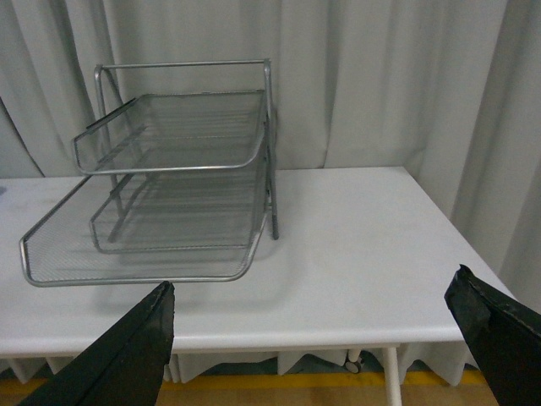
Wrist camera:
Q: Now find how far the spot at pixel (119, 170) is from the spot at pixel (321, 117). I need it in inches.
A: 17.4
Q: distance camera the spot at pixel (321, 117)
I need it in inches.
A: 28.5
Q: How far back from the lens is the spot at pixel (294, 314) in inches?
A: 17.1
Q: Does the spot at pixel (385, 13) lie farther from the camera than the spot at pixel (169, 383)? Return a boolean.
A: false
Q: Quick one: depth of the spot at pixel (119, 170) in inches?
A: 17.2
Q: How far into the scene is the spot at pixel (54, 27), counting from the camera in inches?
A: 23.5
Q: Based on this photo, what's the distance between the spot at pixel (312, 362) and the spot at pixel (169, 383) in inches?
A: 18.2
